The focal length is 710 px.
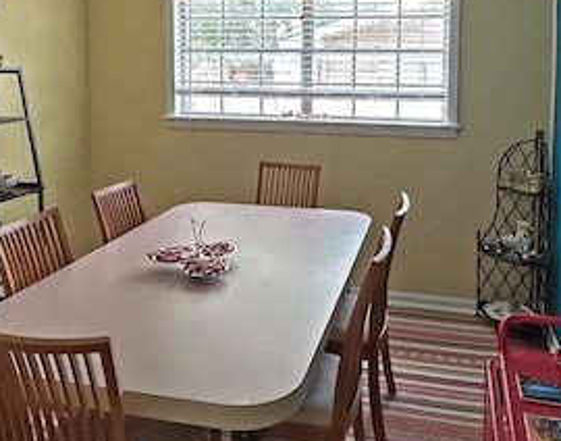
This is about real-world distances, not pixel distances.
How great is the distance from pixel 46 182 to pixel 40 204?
0.64 meters

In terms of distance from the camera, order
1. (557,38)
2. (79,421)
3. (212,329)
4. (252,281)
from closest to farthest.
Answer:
(79,421) < (212,329) < (252,281) < (557,38)

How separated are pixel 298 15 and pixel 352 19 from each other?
0.34 m

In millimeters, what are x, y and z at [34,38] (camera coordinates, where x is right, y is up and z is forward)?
(-1448, 1067, 3967)

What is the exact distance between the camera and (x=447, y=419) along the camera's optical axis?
10.2ft

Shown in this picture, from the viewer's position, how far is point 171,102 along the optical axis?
15.0 feet

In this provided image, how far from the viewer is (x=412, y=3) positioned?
4127 millimetres

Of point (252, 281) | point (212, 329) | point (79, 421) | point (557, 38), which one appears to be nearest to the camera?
point (79, 421)

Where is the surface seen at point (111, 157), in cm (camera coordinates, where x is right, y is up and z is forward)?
(-116, 44, 473)

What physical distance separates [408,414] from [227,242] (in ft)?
3.47

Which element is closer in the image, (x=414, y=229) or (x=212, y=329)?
(x=212, y=329)

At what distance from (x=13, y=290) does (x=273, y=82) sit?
2.50 metres

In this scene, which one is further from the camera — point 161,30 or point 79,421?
point 161,30

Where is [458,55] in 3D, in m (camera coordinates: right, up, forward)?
(1.01, 0.96, 4.08)

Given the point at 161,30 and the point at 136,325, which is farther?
the point at 161,30

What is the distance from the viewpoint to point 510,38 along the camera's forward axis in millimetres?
4012

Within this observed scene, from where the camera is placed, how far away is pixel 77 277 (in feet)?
7.92

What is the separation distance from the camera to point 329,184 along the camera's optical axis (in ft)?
14.5

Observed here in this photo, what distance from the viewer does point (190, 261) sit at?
2487 mm

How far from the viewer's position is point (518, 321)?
206 centimetres

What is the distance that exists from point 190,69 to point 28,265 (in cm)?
236

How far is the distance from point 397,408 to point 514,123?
184 centimetres

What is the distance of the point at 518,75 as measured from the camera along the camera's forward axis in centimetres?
405
